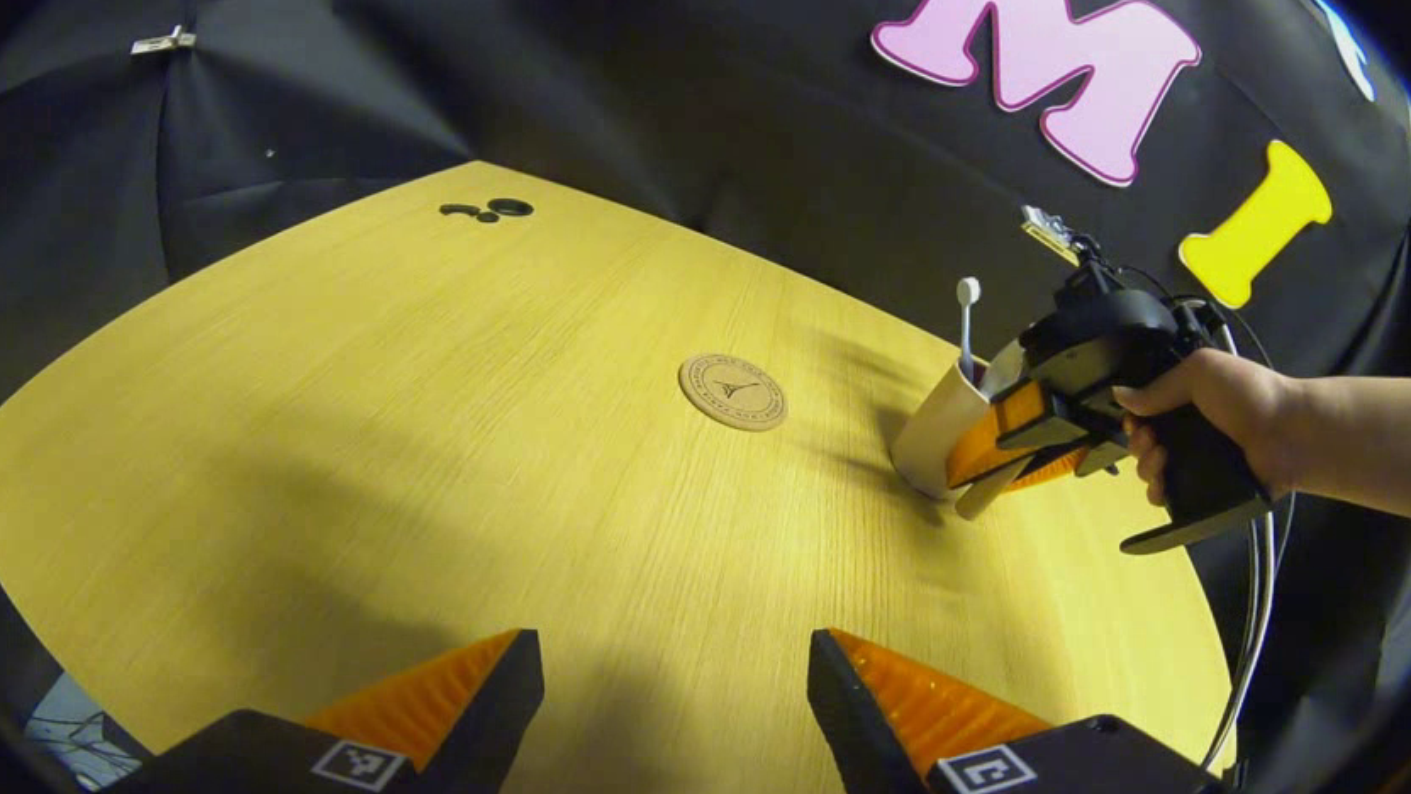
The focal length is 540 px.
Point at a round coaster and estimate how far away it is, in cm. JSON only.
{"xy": [726, 384], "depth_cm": 42.7}
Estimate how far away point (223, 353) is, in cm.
26.2
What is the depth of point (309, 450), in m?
0.246
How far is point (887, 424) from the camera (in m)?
0.461
